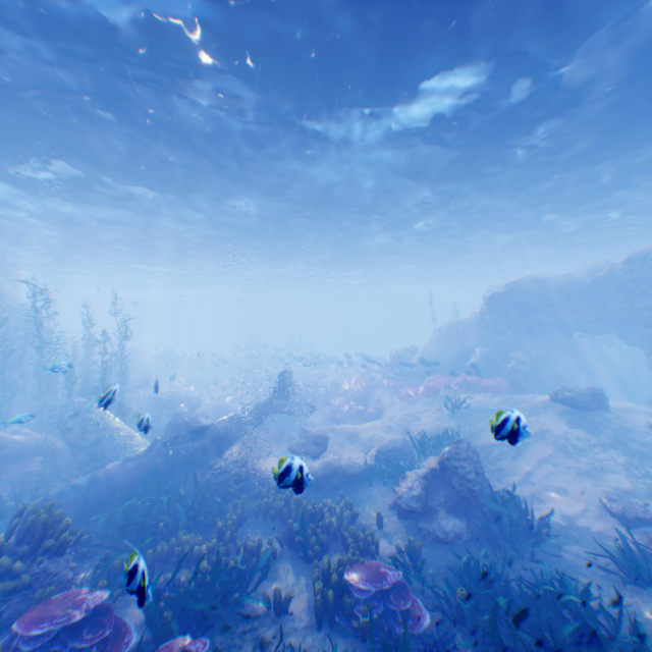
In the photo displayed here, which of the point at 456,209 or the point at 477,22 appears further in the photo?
the point at 456,209

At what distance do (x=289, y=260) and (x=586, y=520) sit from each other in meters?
29.0

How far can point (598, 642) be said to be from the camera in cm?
489

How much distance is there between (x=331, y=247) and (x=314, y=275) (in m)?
14.5

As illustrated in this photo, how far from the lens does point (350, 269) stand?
38688 millimetres

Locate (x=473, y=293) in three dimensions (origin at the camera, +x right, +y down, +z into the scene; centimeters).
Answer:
(3104, -677, 6875)

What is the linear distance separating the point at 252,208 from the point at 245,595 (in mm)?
17723

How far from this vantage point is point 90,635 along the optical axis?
16.3 ft

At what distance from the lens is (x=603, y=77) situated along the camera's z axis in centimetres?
947

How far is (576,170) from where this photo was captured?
15078 millimetres

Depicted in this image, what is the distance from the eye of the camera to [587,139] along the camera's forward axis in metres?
12.5

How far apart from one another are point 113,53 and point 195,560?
12754 mm

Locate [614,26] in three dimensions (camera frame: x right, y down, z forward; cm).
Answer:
(696, -721, 786)

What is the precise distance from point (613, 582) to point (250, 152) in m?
16.5

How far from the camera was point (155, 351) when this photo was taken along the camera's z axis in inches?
1443

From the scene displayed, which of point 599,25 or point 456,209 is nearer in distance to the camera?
point 599,25

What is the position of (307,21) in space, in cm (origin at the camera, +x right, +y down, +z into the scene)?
(-44, -708, 759)

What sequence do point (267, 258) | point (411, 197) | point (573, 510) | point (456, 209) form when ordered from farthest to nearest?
point (267, 258) > point (456, 209) > point (411, 197) > point (573, 510)

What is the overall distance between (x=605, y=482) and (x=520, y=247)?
24147 mm

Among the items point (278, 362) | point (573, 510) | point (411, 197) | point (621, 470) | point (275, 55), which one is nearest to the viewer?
point (275, 55)

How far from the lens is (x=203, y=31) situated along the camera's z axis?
7781 mm

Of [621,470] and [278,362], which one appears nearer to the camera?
[621,470]

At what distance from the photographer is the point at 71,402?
14.6 meters
